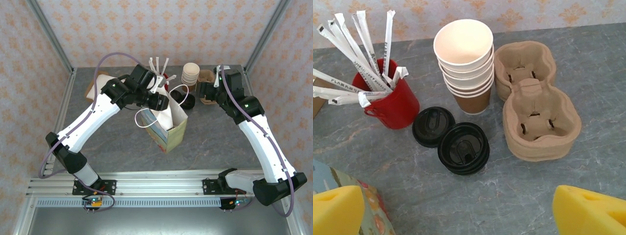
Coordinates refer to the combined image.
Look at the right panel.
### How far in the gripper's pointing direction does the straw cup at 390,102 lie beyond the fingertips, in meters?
0.301

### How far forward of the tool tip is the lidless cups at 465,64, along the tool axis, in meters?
0.241

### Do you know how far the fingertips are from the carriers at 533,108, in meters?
0.322

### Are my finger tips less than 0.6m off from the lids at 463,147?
yes

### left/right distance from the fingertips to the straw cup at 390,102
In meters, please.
0.118 to the left

